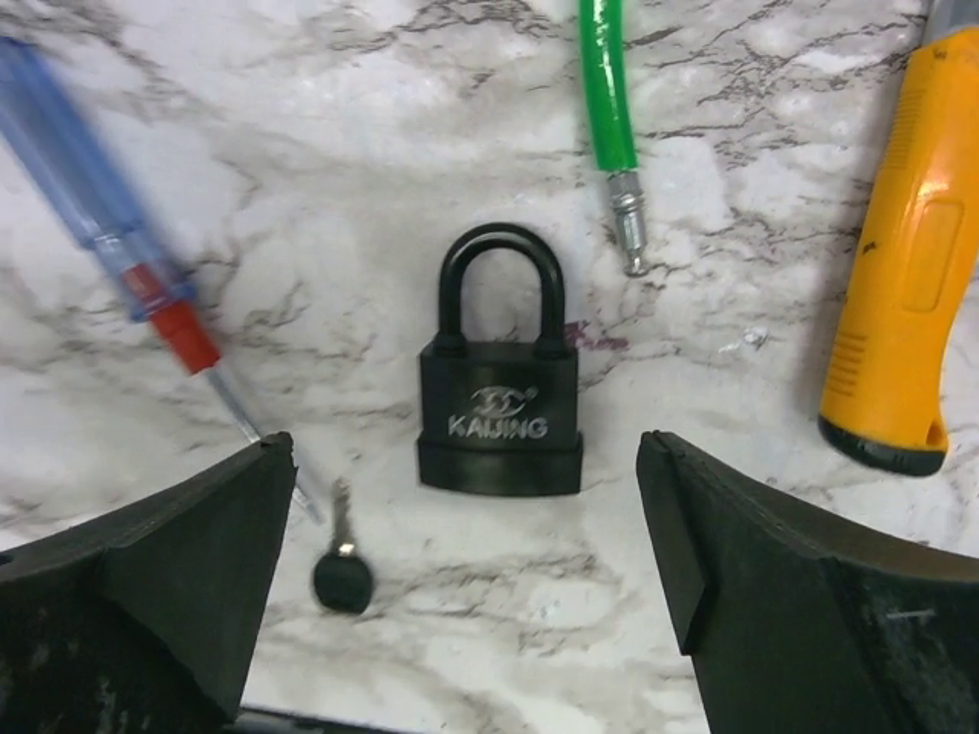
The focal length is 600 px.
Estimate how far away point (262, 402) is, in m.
0.233
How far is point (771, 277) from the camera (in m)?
0.193
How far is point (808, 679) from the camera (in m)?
0.074
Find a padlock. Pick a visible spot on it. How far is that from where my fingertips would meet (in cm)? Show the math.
Where the fingertips would meet: at (470, 449), depth ≈ 14.9 cm
Padlock: at (500, 436), depth ≈ 19.5 cm
Ahead = object depth - fingertip depth = 19.5 - 14.9 = 4.6 cm
Right of the fingertips ≈ 0.8 cm
Down from the fingertips ≈ 0.2 cm
Straight-line distance = √(ahead² + right² + down²) = √(4.6² + 0.8² + 0.2²) = 4.7 cm
